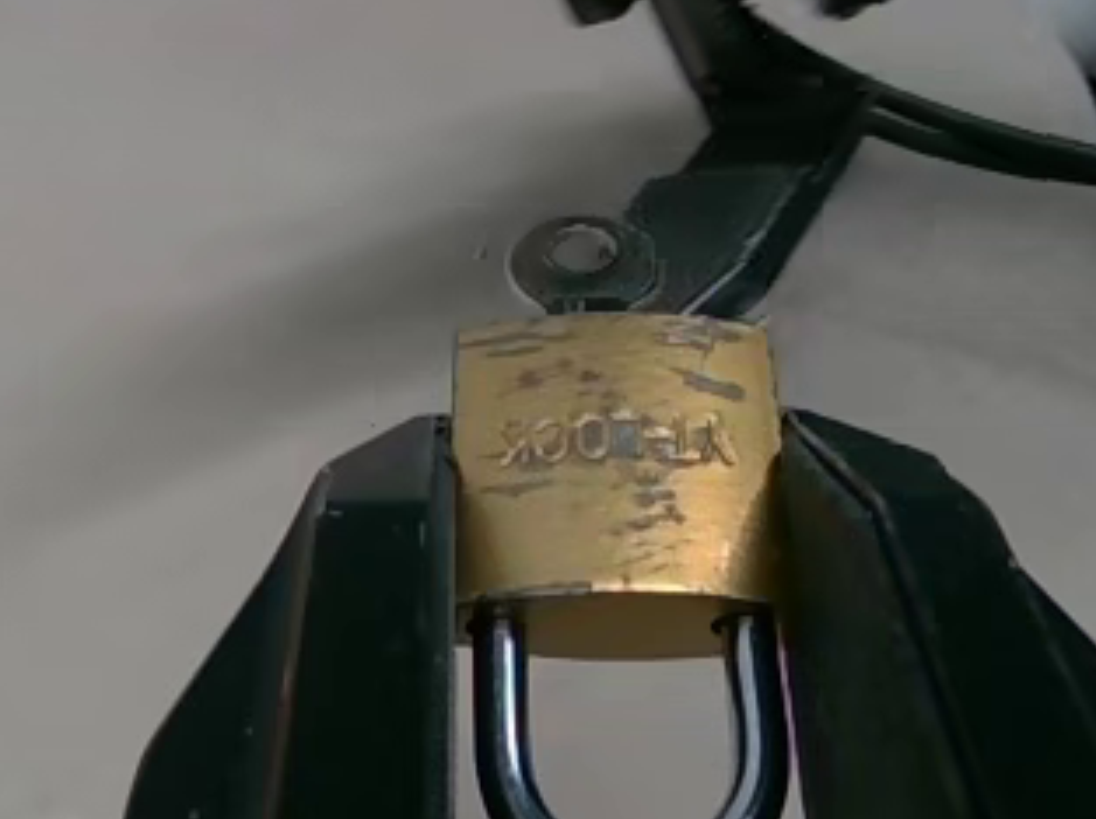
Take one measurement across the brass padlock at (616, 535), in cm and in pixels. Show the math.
Physical size ≈ 2.4 cm
Opposite edges: (616, 316), (616, 656)
Size in pixels = 656 - 316 = 340 px
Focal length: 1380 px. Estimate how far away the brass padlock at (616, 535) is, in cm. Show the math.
Distance from the camera = focal length * physical size / size in pixels = 1380 * 2.4 / 340 = 9.7 cm
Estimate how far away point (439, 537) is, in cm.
8.1
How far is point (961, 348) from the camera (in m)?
0.312
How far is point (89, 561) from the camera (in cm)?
20.9
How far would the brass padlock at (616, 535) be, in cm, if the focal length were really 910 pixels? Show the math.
Distance from the camera = focal length * physical size / size in pixels = 910 * 2.4 / 340 = 6.4 cm
